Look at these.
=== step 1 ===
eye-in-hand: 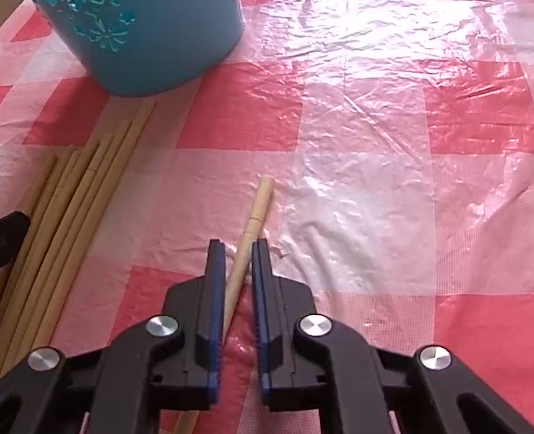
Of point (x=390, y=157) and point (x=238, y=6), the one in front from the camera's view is point (x=390, y=157).
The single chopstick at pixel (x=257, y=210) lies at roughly 144 mm from the camera.
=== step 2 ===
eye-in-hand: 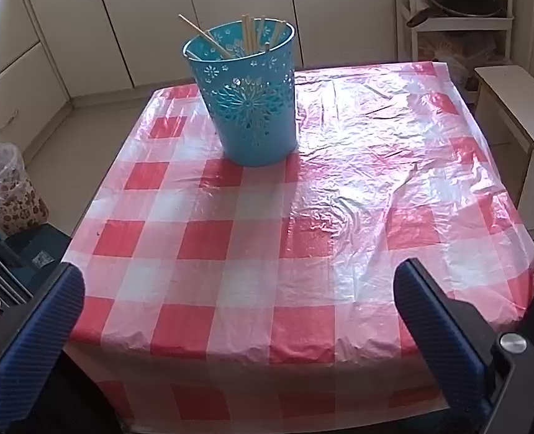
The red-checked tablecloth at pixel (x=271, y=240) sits 401 mm from the camera.
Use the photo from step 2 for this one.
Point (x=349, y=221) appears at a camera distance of 401 mm.
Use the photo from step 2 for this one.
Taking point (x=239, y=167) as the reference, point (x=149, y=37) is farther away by 833 mm.
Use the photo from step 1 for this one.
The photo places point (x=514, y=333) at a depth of 100 mm.
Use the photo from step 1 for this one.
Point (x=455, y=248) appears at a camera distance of 120 mm.
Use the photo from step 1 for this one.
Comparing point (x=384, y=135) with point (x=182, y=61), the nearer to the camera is point (x=384, y=135).
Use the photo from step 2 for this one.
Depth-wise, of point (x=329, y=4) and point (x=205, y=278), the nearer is point (x=205, y=278).
